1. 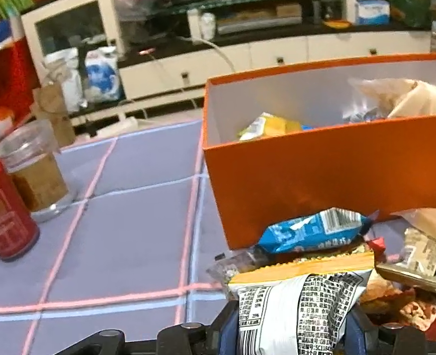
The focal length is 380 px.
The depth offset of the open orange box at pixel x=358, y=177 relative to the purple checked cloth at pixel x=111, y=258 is -7.0 cm.
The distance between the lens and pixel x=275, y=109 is 42.6 cm.
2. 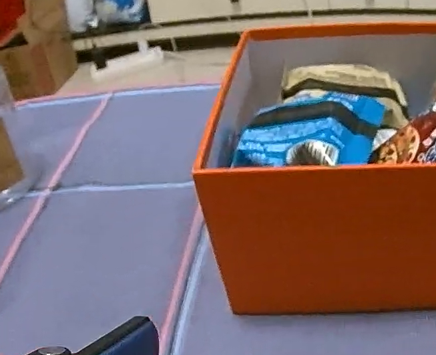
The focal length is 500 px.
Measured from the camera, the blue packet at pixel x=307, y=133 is 24.1 cm away.
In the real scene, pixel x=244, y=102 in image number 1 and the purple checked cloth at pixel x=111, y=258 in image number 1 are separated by 22.1 cm, point to point.
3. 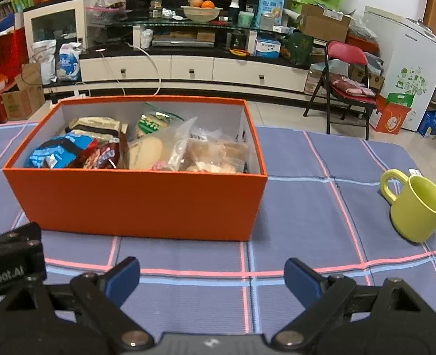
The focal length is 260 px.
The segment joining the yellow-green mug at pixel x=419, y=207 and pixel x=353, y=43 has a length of 155.5 cm.
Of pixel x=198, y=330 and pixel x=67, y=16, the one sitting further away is pixel x=67, y=16.
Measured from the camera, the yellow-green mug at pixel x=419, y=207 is 29.3 cm away.
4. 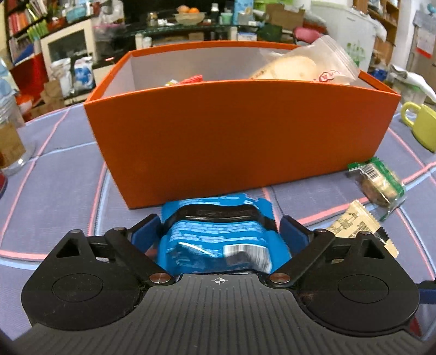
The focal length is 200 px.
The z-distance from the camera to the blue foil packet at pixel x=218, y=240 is 11.2 cm.
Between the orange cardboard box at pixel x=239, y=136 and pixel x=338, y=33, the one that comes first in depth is the orange cardboard box at pixel x=239, y=136.
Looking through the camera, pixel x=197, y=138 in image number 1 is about 52.1 cm away.
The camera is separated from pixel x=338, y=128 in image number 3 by 145.5 cm.
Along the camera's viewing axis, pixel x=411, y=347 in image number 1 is 7.7 cm out.
